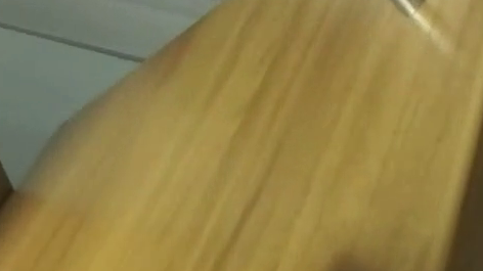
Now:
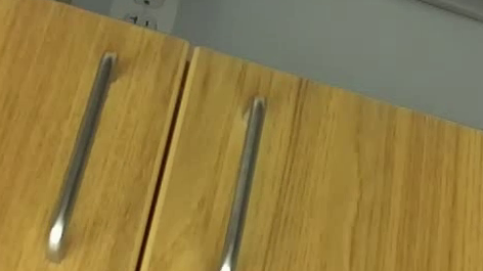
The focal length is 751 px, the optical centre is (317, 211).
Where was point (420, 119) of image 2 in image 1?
out of view
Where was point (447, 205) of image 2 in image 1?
out of view
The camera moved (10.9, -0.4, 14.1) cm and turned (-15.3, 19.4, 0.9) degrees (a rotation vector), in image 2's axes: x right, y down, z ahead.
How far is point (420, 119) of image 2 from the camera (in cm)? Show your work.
In image 1: out of view, so can't triangulate
Estimated depth ≈ 45.0 cm
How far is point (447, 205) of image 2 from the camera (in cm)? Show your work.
In image 1: out of view, so can't triangulate
Estimated depth ≈ 43.6 cm
